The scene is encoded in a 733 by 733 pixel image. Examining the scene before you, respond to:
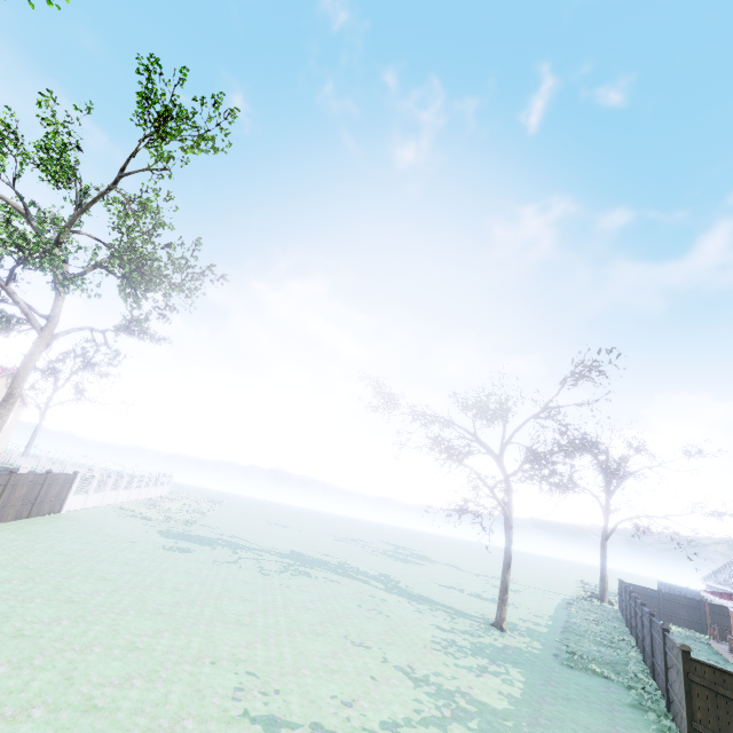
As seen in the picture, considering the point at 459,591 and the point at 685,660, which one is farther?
the point at 459,591

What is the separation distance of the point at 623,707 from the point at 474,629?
6.53 m

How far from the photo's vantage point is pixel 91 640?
29.7ft

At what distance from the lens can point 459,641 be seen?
14.9 meters

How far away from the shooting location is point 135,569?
595 inches

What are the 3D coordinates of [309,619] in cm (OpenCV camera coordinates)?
(-212, 943, 1368)

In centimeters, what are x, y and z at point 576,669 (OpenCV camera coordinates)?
(826, 1191, 1441)

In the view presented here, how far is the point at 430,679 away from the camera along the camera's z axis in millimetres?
10789

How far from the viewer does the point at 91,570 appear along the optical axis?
45.6ft

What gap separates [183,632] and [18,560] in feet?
26.4

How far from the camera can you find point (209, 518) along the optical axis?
119 ft

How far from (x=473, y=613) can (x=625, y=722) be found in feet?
34.3

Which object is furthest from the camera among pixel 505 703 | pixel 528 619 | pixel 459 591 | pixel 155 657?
pixel 459 591

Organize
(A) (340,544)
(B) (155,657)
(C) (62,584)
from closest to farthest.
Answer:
(B) (155,657) < (C) (62,584) < (A) (340,544)

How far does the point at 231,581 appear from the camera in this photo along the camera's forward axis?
16312 millimetres

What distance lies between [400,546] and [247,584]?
3440 centimetres

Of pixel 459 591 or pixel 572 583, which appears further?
pixel 572 583

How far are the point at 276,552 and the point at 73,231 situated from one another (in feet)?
102

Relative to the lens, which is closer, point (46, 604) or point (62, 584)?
point (46, 604)

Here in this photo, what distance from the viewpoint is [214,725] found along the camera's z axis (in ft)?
22.9

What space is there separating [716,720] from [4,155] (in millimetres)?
46947

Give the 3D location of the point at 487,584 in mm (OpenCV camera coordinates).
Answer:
(10380, 18743, 31484)

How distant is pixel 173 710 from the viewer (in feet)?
23.5
